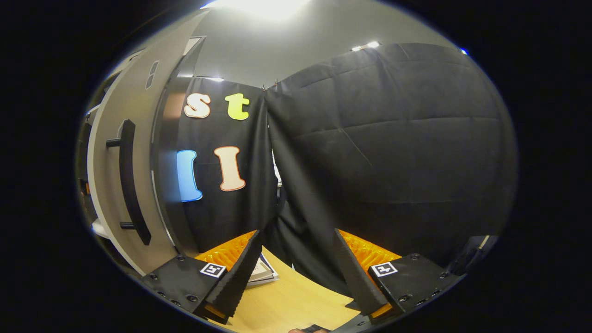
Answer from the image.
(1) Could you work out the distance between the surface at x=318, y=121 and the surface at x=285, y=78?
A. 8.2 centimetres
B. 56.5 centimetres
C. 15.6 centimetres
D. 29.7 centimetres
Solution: B
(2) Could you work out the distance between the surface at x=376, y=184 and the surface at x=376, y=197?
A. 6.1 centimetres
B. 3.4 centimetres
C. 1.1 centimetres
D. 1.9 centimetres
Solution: A
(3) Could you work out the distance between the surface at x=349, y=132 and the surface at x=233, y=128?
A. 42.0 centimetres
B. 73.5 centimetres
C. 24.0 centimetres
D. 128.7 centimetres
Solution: B
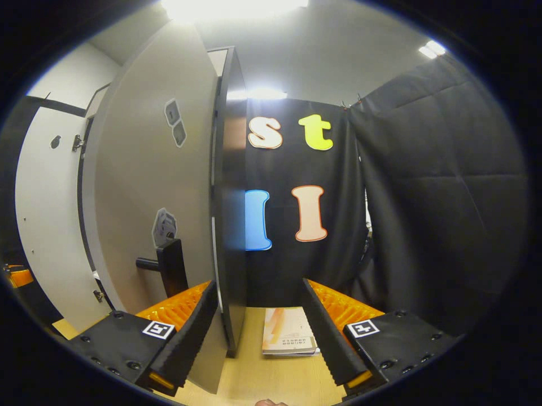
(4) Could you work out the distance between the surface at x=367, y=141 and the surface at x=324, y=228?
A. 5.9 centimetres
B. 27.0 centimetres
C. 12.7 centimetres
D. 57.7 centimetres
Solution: D
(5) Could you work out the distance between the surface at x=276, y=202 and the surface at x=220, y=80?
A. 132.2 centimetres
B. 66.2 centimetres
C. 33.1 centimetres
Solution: B
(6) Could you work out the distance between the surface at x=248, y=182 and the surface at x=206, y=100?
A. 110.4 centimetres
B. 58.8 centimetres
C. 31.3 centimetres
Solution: B
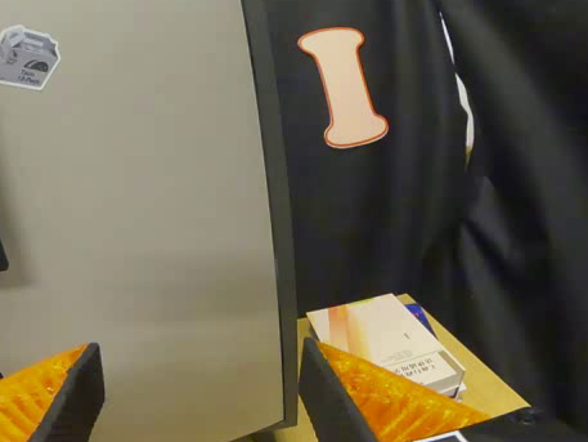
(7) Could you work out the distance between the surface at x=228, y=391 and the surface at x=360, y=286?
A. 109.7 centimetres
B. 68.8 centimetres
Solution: B
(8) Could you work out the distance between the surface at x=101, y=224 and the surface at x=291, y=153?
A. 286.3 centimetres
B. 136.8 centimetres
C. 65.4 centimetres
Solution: C
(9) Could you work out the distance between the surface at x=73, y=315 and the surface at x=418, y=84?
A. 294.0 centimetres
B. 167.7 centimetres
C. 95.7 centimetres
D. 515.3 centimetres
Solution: C
